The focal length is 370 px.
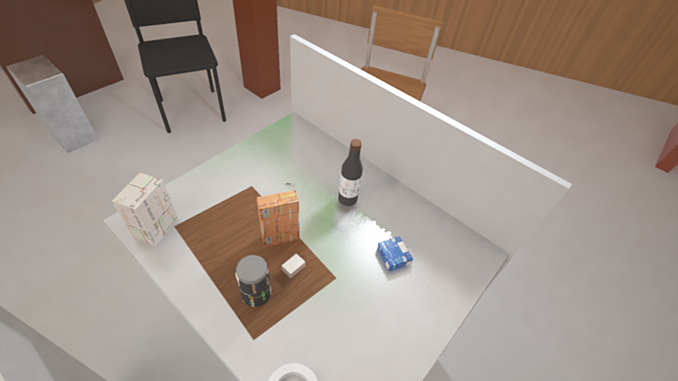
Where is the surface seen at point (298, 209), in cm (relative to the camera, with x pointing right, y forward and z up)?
(-10.2, 94.0, -4.7)

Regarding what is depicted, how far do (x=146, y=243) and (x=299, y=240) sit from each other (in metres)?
0.41

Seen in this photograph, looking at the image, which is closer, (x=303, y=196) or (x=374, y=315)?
(x=374, y=315)

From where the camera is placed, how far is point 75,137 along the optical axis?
2.36 meters

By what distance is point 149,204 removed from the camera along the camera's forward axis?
91.7 cm

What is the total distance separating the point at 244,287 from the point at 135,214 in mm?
325

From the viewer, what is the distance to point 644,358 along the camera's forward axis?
70.98 inches

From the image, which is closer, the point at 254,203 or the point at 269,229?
the point at 269,229

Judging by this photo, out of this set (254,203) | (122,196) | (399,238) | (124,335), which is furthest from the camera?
(124,335)

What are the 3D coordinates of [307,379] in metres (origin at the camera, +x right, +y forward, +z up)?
(-0.066, 0.789, -0.399)

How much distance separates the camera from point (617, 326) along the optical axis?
6.242 feet

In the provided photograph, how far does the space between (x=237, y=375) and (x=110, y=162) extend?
2062 mm

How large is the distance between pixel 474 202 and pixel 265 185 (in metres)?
0.62

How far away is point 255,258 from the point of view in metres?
0.85

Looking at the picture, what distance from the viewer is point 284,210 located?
925 millimetres

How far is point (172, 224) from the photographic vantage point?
1.04 metres

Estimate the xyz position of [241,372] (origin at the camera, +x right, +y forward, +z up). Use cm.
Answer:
(-21.1, 81.0, -39.4)

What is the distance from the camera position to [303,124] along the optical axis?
4.507ft

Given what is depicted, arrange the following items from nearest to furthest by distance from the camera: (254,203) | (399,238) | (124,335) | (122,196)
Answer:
(122,196) < (399,238) < (254,203) < (124,335)

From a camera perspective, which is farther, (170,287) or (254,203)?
(254,203)

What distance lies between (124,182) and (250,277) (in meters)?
1.84

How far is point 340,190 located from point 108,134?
7.019ft

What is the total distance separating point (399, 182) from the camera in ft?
4.00
